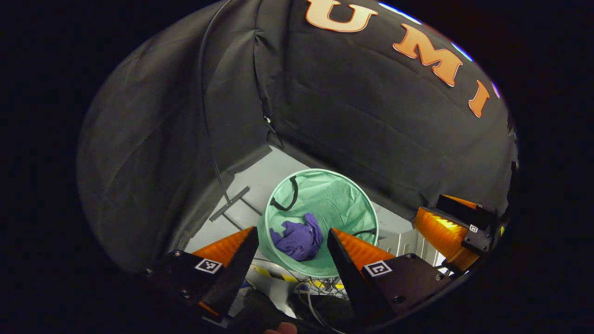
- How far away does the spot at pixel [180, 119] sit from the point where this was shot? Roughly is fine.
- Approx. 388 mm.
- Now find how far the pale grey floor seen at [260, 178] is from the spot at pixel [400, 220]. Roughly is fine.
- Approx. 1233 mm.
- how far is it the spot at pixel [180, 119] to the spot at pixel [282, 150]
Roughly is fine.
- Approx. 754 mm.
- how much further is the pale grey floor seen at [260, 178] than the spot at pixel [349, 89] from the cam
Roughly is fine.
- Approx. 423 mm.
